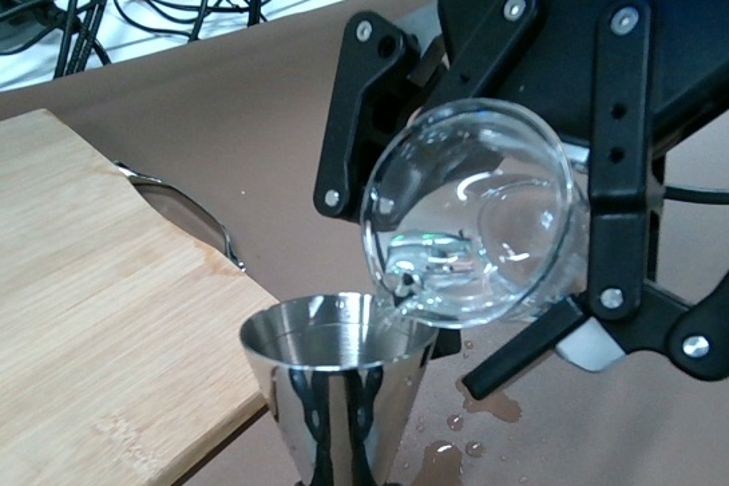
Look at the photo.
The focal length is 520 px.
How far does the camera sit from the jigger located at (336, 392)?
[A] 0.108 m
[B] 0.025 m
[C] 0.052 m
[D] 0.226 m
A
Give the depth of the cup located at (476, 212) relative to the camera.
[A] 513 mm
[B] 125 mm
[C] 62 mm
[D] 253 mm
B
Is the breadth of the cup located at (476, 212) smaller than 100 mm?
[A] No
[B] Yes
B
